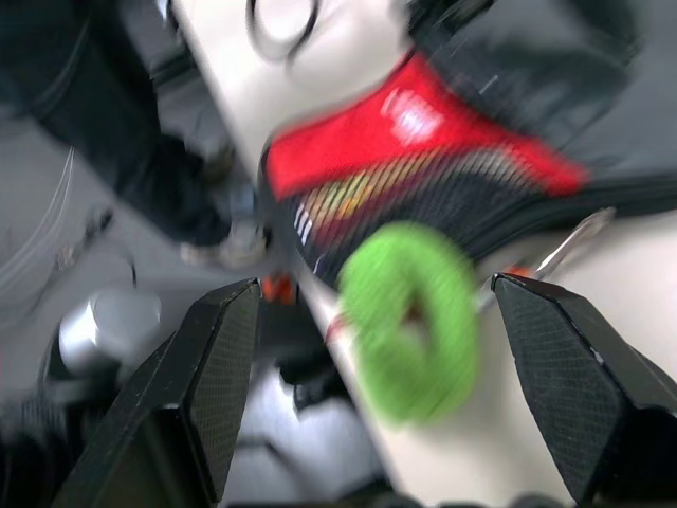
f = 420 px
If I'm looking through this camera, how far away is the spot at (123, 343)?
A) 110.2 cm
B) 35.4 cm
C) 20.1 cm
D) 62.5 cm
B
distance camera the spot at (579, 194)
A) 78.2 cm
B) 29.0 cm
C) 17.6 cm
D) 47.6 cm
C
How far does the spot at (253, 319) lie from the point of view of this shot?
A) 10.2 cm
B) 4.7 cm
A
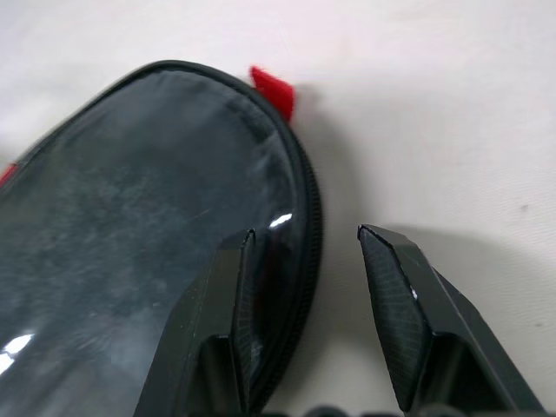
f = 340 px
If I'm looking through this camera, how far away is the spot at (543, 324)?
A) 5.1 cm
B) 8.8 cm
B
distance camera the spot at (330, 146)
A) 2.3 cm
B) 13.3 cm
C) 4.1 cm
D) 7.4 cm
B
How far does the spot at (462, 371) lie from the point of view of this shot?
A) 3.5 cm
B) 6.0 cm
B
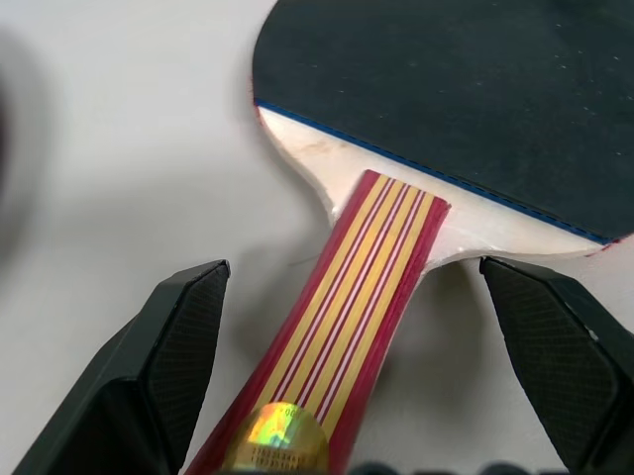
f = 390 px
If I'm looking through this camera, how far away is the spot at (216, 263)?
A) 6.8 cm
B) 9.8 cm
B
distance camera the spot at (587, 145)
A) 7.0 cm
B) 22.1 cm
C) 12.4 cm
C
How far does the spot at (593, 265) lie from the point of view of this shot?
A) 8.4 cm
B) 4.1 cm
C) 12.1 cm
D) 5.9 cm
C
